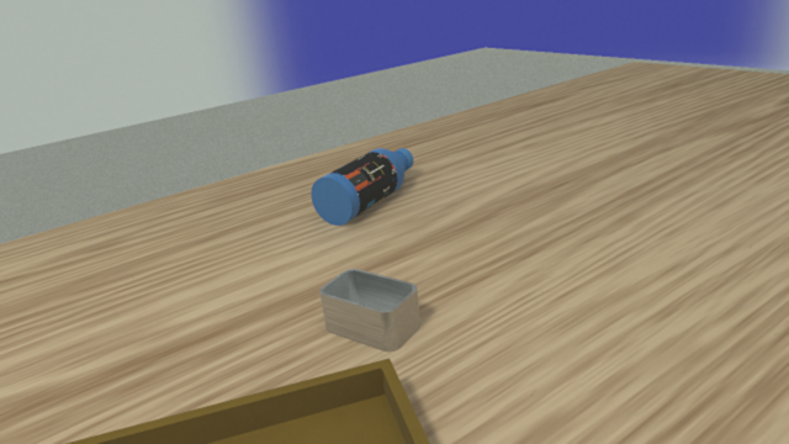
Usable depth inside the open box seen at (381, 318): 34 mm
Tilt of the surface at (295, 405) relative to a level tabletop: 90°
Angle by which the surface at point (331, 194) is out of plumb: 0°
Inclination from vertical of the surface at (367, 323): 0°
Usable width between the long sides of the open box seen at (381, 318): 41 mm
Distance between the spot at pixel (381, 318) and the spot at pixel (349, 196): 237 mm
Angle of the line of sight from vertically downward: 66°
